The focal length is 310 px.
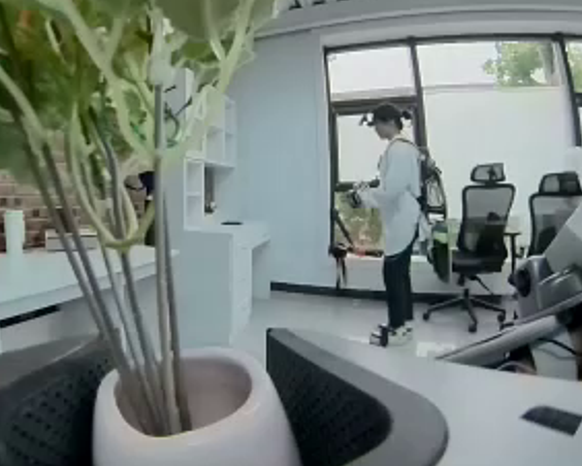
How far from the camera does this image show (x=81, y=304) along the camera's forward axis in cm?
118.4

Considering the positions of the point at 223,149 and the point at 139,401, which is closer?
the point at 139,401

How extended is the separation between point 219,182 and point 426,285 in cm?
217.9

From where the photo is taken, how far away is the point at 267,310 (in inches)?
106.89

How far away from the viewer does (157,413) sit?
90mm

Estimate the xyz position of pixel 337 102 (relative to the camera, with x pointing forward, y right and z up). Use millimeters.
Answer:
(3220, 540, 1363)

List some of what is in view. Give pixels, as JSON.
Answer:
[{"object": "small pale pink vase", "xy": [184, 458]}, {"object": "person", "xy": [393, 219]}]

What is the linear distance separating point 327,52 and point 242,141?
1372 millimetres

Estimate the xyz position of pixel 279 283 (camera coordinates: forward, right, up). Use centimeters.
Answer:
(325.8, -10.6, -51.8)

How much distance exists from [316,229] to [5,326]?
2.671 meters

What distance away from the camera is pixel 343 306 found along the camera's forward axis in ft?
9.568

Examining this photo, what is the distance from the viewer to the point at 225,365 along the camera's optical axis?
0.103m

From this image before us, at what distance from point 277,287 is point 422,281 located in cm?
139.2

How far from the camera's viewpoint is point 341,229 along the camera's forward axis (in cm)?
328.8

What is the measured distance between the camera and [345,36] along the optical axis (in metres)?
2.955

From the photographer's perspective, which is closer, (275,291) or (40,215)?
(40,215)

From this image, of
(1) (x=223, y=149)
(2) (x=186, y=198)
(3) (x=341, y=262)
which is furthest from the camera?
(3) (x=341, y=262)

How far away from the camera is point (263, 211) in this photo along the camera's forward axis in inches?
126.40
